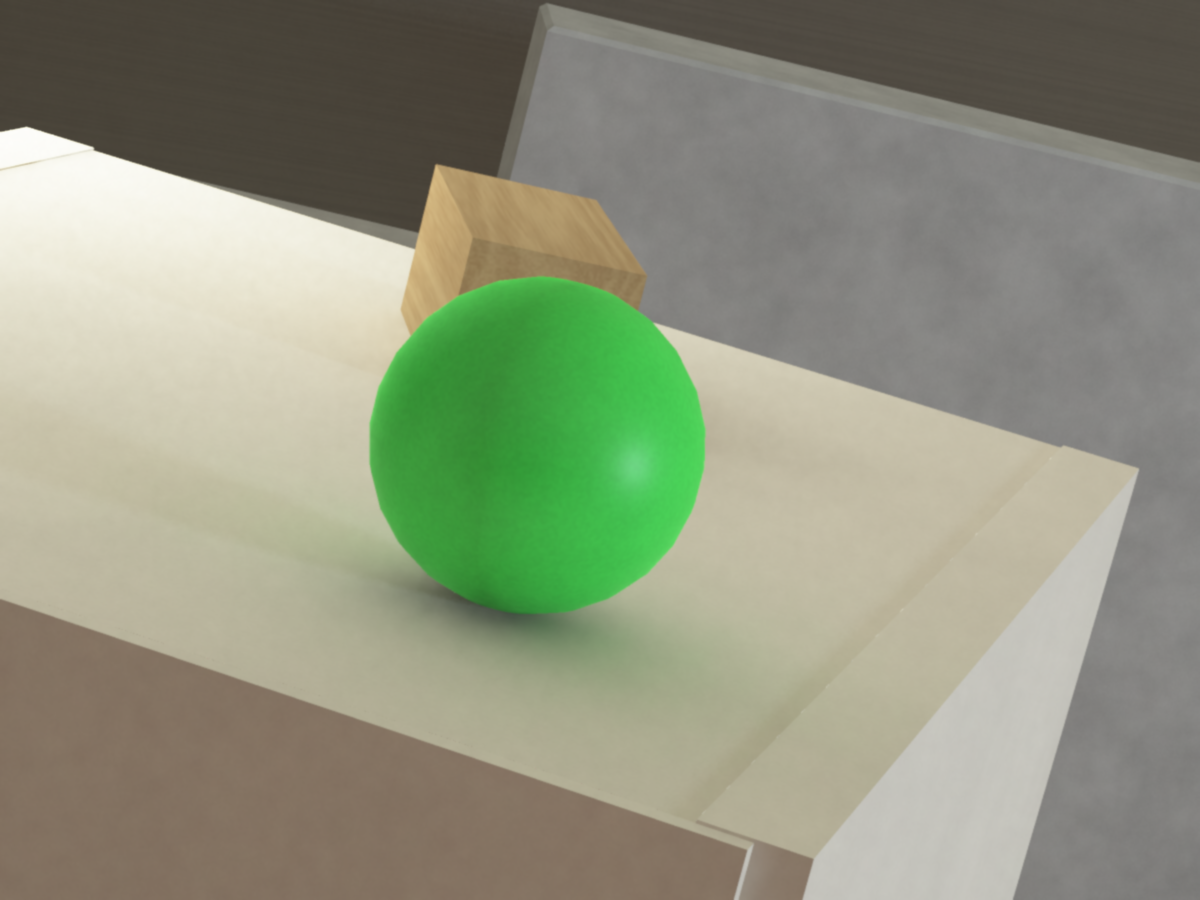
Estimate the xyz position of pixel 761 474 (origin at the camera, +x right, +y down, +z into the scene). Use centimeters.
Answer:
(2.8, 0.4, 68.5)

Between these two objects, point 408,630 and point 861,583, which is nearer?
point 408,630

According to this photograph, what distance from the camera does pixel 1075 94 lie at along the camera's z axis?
3.79 meters

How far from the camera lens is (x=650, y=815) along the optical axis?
1.603 ft

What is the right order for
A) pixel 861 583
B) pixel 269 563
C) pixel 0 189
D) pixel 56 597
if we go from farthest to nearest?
pixel 0 189
pixel 861 583
pixel 269 563
pixel 56 597

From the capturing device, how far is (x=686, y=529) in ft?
2.08

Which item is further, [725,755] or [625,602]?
[625,602]

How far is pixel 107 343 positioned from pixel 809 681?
155mm

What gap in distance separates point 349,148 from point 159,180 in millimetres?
2716

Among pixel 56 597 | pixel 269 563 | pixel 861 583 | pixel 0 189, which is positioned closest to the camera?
pixel 56 597

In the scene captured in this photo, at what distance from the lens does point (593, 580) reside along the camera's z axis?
1.790 ft

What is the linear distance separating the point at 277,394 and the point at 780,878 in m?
0.19

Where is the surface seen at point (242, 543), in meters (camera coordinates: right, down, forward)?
(-0.052, 0.013, 0.561)

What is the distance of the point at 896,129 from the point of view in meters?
2.63

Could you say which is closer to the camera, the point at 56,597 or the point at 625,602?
the point at 56,597

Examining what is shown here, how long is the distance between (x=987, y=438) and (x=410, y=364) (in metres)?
0.24

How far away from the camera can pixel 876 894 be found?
0.56m

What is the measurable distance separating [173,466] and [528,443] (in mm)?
80

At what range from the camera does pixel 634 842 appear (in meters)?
0.49

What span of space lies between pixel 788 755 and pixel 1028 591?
13.2cm

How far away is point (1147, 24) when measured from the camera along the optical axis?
3802 mm

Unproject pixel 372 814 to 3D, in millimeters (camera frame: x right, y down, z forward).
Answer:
(-29, 47, 498)

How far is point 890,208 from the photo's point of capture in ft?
8.69
